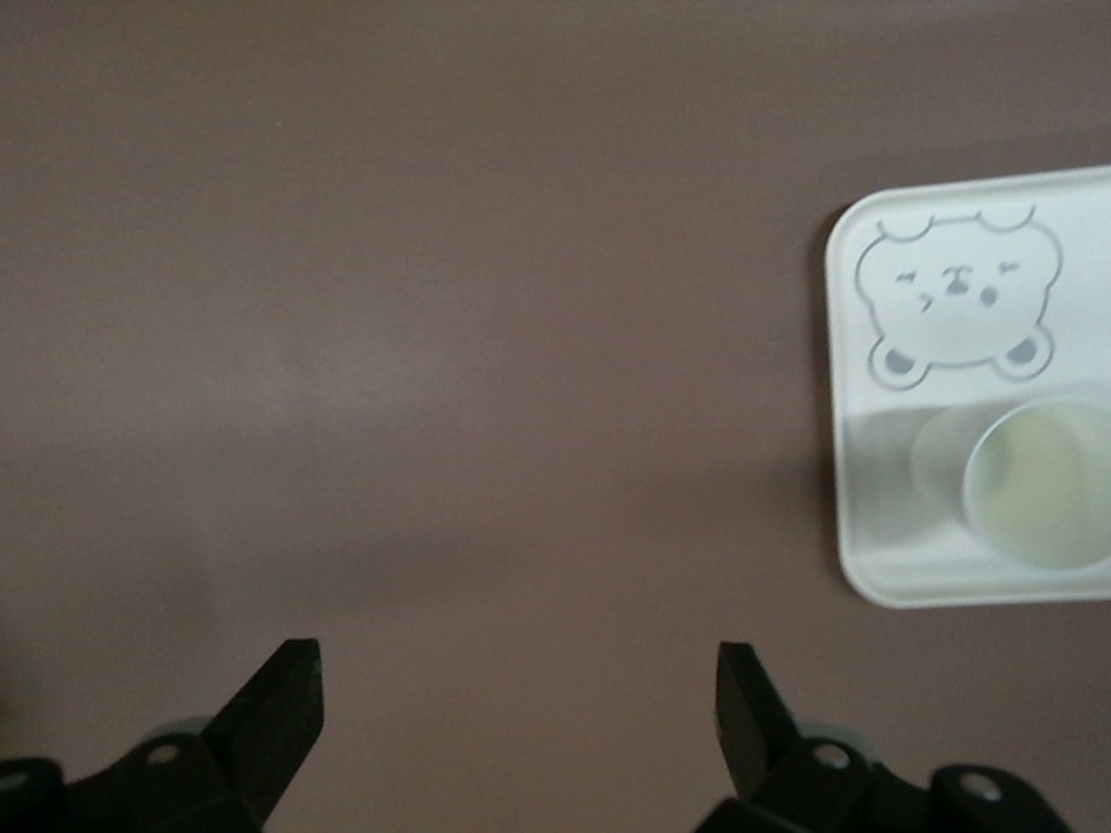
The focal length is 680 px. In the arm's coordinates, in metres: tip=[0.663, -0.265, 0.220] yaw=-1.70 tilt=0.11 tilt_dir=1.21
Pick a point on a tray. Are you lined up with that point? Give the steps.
Tray: pixel (846, 521)
Spot straight below the gripper: (585, 506)
Gap right in the picture: about 0.143 m
Gap up in the picture: about -0.007 m
Picture right, in the arm's axes = (cos(yaw), sin(yaw)) = (cos(-1.70), sin(-1.70)) = (-0.129, -0.992)
Picture up, in the arm's axes = (-sin(yaw), cos(yaw)) = (0.992, -0.129)
Move = gap right * picture right + gap up * picture up = 0.143 * (-0.129, -0.992) + (-0.007) * (0.992, -0.129) = (-0.025, -0.141) m
Goal = tip + move = (0.663, -0.265) + (-0.025, -0.141) = (0.638, -0.406) m
Length of the move = sqrt((-0.025)^2 + (-0.141)^2) = 0.143 m
Lined up (within 0.02 m)? 0.143 >= 0.02, so no
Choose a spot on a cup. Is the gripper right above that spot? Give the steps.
Cup: pixel (1032, 488)
Spot straight below the gripper: (585, 506)
Gap right in the picture: about 0.241 m
Gap up in the picture: about 0.011 m
Picture right, in the arm's axes = (cos(yaw), sin(yaw)) = (cos(-1.70), sin(-1.70)) = (-0.129, -0.992)
Picture up, in the arm's axes = (-sin(yaw), cos(yaw)) = (0.992, -0.129)
Move = gap right * picture right + gap up * picture up = 0.241 * (-0.129, -0.992) + 0.011 * (0.992, -0.129) = (-0.020, -0.240) m
Goal = tip + move = (0.663, -0.265) + (-0.020, -0.240) = (0.643, -0.505) m
Length of the move = sqrt((-0.020)^2 + (-0.240)^2) = 0.241 m
Lined up (within 0.02 m)? 0.241 >= 0.02, so no
